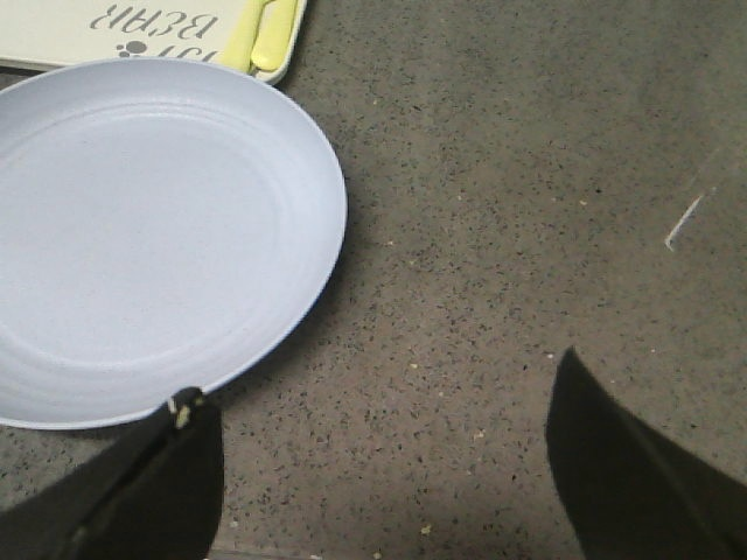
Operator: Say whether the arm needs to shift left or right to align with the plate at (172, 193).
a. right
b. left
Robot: b.
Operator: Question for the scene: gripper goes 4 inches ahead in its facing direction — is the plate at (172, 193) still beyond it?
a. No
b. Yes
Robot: b.
